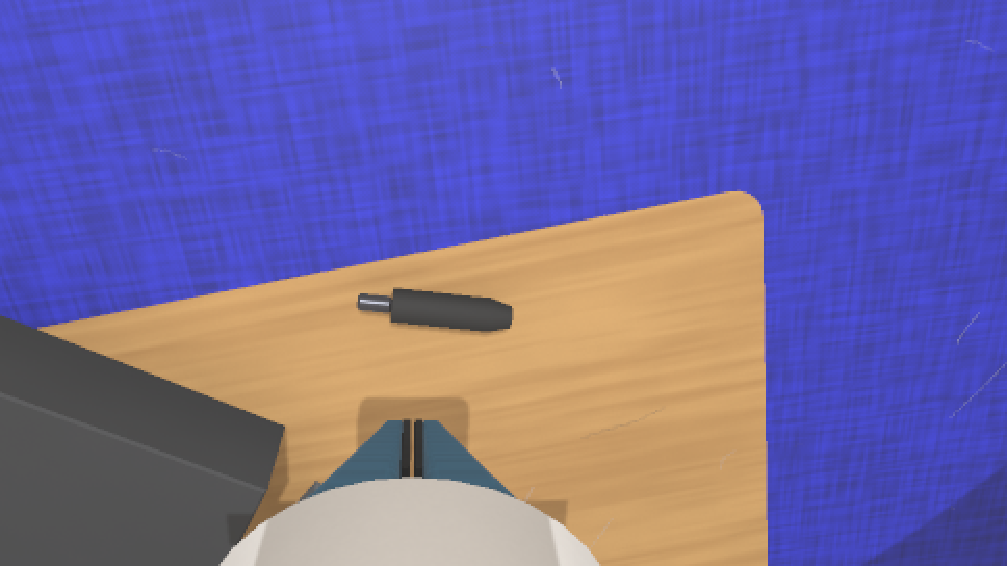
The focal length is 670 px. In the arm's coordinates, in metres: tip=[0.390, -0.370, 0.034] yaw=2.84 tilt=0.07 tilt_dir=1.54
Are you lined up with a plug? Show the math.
Plug: pixel (440, 309)
Going straight down, the gripper lands at: (410, 311)
Gap right in the image ≈ 0.009 m
Gap up in the image ≈ 0.001 m
Image right, in the arm's axes = (cos(yaw), sin(yaw)) = (cos(2.84), sin(2.84)) = (-0.955, 0.297)
Image up, in the arm's axes = (-sin(yaw), cos(yaw)) = (-0.297, -0.955)
Move = gap right × image right + gap up × image up = 0.009 × (-0.955, 0.297) + 0.001 × (-0.297, -0.955) = (-0.009, 0.002) m
Goal = tip + move = (0.390, -0.370) + (-0.009, 0.002) = (0.381, -0.368) m
Distance to move = √((-0.009)² + 0.002²) = 0.009 m
Lined up (within 0.02 m)? 0.009 < 0.02, so yes
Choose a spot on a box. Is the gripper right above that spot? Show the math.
Box: pixel (15, 519)
Going straight down, the gripper lands at: (410, 311)
Gap right in the image ≈ -0.119 m
Gap up in the image ≈ -0.058 m
Image right, in the arm's axes = (cos(yaw), sin(yaw)) = (cos(2.84), sin(2.84)) = (-0.955, 0.297)
Image up, in the arm's axes = (-sin(yaw), cos(yaw)) = (-0.297, -0.955)
Move = gap right × image right + gap up × image up = -0.119 × (-0.955, 0.297) + (-0.058) × (-0.297, -0.955) = (0.131, 0.020) m
Goal = tip + move = (0.390, -0.370) + (0.131, 0.020) = (0.521, -0.350) m
Distance to move = √(0.131² + 0.020²) = 0.133 m
Lined up (within 0.02 m)? 0.133 ≥ 0.02, so no
